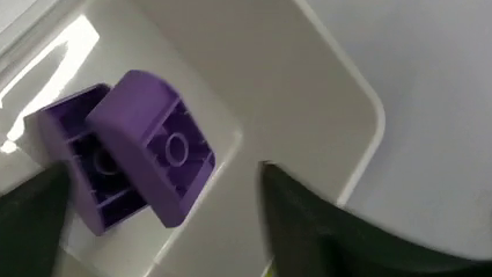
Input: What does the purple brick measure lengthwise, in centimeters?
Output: 5.6 cm
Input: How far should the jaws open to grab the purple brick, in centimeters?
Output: 3.6 cm
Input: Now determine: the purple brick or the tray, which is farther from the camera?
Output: the tray
